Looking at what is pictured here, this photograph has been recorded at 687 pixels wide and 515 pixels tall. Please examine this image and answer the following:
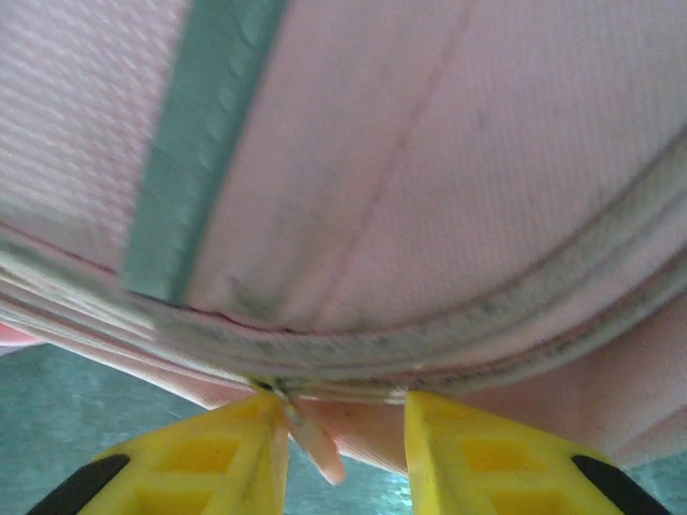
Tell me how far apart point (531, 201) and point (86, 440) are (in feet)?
0.705

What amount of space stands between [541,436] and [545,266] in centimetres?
2.9

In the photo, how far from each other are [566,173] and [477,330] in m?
0.029

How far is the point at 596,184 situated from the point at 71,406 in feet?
0.733

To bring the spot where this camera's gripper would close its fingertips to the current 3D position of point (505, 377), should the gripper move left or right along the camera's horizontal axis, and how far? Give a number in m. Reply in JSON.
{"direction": "right", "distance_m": 0.030}

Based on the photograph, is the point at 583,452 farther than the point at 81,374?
No

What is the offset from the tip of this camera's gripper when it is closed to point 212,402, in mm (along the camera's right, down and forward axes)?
(-34, 1, 9)

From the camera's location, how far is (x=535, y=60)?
0.054 meters

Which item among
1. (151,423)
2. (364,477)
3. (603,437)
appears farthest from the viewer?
(151,423)

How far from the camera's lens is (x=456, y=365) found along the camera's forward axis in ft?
0.264

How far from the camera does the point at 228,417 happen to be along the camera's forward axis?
0.250 feet

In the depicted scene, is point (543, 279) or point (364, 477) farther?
point (364, 477)

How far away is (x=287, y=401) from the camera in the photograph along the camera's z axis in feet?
0.286

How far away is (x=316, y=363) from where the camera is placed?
7.6cm

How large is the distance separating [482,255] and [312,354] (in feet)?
0.113

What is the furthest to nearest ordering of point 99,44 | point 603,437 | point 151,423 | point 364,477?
point 151,423 > point 364,477 > point 603,437 > point 99,44

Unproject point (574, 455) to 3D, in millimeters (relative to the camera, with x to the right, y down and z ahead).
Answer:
(35, 31, 64)

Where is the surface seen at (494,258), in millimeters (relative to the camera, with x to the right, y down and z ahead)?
(23, 1, 67)

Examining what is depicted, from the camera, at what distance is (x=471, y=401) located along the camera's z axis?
90 mm

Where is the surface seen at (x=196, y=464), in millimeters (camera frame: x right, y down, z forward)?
(-26, 36, 72)

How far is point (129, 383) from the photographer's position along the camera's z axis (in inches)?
7.12

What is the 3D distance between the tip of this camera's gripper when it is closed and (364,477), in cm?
7.6

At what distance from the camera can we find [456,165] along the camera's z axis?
0.061m

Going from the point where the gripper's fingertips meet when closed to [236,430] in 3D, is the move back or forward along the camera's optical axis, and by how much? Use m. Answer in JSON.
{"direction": "back", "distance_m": 0.021}

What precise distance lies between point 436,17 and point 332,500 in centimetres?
16.2

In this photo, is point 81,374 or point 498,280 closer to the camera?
point 498,280

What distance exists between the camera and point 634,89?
0.055 meters
